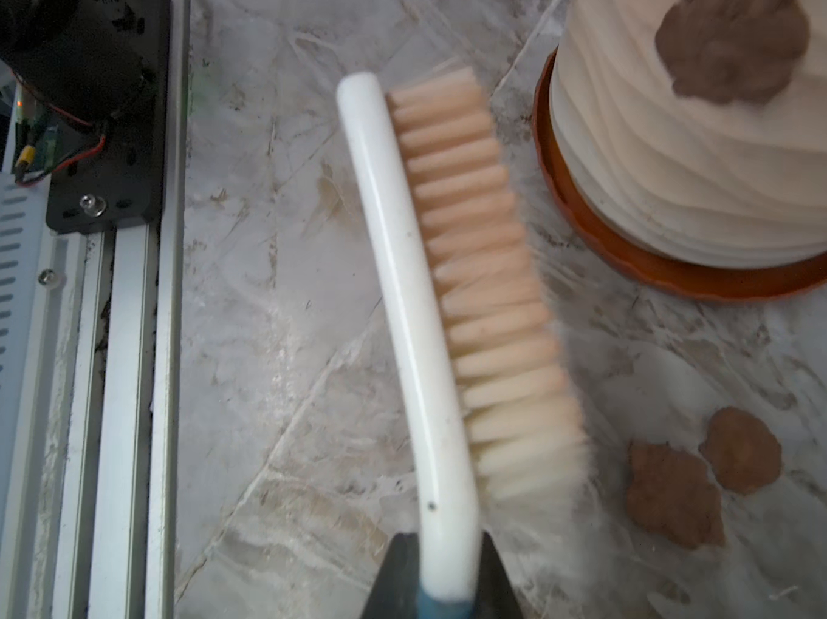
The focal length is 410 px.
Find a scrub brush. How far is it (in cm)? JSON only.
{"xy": [437, 201], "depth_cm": 8.1}
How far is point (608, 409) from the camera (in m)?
0.230
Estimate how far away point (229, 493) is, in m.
0.225
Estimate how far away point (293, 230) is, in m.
0.268
